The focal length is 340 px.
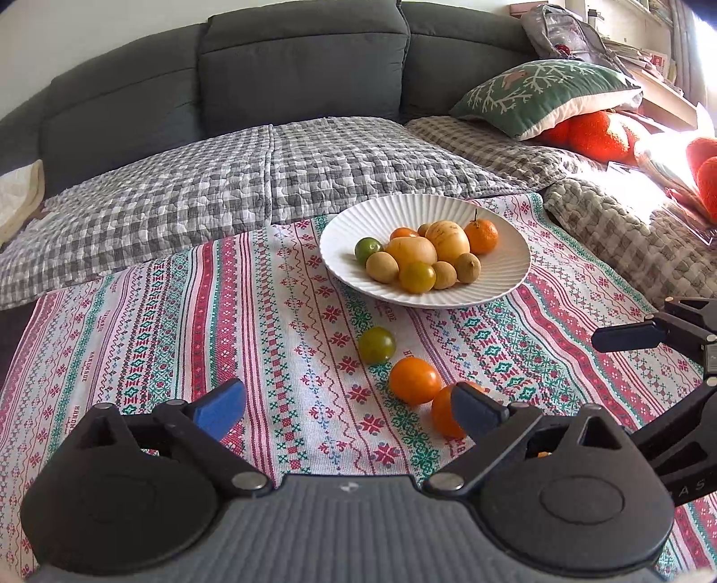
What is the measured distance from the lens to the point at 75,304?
1.118ft

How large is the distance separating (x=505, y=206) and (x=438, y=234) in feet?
0.59

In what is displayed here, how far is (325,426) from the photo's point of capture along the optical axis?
21.3 centimetres

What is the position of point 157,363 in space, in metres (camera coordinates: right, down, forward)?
(-0.172, 0.051, 0.265)

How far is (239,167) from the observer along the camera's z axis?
452 millimetres

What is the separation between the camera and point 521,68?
513 millimetres

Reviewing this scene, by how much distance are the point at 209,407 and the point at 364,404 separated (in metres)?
0.14

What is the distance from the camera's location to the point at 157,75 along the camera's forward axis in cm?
66.8

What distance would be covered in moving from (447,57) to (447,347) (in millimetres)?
919

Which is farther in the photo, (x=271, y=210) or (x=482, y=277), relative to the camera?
(x=271, y=210)

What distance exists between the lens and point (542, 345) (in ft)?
0.83

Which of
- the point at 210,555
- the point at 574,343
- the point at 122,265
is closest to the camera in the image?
the point at 210,555

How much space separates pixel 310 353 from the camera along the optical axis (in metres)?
0.27

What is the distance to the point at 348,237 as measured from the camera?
350mm

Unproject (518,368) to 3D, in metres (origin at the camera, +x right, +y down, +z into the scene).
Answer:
(0.137, 0.049, 0.241)

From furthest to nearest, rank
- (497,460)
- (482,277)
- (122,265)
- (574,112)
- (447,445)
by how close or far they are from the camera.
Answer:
(574,112), (122,265), (482,277), (447,445), (497,460)

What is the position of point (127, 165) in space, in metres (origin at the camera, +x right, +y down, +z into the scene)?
(-0.593, -0.380, 0.695)

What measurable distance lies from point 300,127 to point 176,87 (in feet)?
1.35

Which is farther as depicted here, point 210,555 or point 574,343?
point 574,343

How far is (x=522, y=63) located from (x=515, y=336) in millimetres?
1018

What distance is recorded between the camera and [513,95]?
19.55 inches
